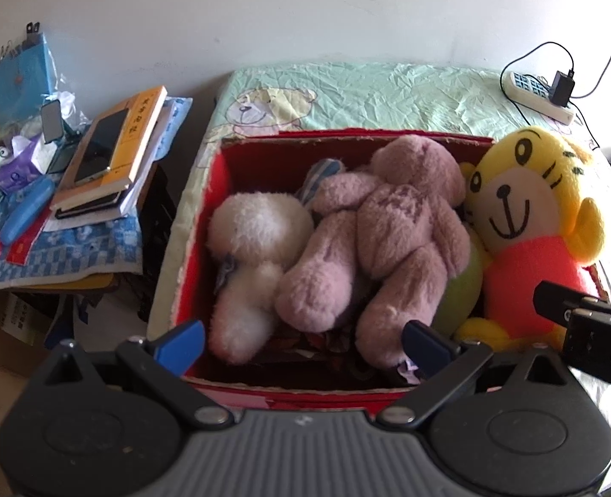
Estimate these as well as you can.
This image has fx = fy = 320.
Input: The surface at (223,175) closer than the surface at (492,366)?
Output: No.
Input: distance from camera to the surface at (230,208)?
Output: It's about 0.195 m away.
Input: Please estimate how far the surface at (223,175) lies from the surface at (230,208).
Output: About 0.064 m apart.
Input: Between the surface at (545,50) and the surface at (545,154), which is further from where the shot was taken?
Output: The surface at (545,50) is farther.
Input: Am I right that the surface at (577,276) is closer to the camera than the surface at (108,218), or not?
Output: Yes.
